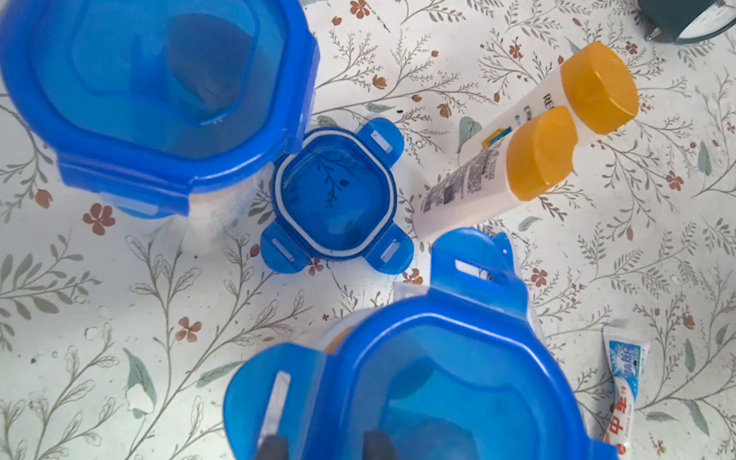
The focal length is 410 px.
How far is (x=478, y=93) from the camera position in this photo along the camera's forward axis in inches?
13.06

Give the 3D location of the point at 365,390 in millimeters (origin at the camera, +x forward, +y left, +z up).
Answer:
(111, 1, -40)

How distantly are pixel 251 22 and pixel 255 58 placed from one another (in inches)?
0.50

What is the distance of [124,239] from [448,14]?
29.1 cm

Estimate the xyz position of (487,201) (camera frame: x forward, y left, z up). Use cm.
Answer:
(21.7, -6.0, 1.4)

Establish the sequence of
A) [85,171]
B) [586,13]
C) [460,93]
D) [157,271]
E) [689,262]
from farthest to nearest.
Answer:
[586,13], [689,262], [460,93], [157,271], [85,171]

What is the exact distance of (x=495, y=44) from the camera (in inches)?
13.75

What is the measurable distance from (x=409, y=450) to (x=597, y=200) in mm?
301

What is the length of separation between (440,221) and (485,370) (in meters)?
0.14

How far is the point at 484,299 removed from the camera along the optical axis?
13.3cm

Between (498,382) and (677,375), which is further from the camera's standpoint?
(677,375)

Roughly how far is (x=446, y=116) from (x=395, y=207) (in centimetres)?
8.7

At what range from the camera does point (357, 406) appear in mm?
109

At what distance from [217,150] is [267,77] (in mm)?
30

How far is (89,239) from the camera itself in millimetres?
220

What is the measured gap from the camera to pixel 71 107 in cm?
10.6

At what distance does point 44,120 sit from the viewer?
0.334ft

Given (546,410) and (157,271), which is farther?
(157,271)

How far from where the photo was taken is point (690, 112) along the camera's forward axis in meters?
0.41

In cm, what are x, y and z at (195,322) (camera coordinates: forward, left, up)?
(22.9, 10.0, -5.0)

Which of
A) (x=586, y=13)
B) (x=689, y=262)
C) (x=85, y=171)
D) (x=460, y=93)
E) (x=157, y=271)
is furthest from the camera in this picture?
(x=586, y=13)

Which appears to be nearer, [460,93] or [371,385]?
[371,385]

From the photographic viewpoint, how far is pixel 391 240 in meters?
0.28
